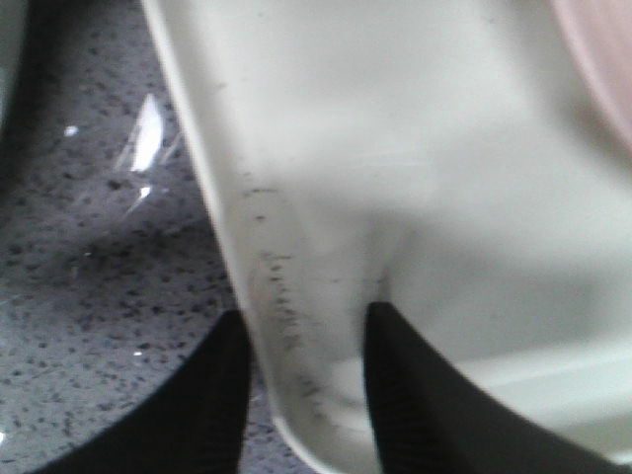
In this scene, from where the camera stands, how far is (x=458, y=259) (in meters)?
0.115

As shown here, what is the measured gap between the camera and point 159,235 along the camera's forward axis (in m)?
0.117

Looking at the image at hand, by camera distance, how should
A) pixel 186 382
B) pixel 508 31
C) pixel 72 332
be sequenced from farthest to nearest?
pixel 72 332
pixel 508 31
pixel 186 382

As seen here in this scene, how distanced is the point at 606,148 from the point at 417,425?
7.5 centimetres

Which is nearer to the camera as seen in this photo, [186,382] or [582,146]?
[186,382]

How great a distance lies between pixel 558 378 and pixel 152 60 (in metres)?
0.121

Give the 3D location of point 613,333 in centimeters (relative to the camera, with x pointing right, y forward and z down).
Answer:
(7.4, 11.7, 2.8)

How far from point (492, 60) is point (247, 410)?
0.306 feet

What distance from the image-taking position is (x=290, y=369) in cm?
12.2

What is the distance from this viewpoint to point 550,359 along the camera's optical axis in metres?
0.119

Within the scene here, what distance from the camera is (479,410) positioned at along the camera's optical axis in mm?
74

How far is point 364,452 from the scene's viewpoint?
12.3cm

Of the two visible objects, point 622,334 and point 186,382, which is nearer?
point 186,382

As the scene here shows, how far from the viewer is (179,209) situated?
0.115 meters

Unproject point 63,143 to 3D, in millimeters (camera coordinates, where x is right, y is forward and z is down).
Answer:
(-55, 113, -16)

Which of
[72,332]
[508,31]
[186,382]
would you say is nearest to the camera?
[186,382]

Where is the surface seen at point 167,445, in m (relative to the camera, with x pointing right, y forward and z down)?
(-0.017, 0.063, 0.030)

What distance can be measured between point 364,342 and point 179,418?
0.056 meters

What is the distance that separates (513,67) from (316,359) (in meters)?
0.081

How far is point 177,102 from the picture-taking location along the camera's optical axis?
105 mm

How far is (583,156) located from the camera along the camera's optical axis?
0.109m

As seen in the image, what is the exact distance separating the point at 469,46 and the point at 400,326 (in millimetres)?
61

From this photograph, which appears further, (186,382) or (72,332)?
(72,332)
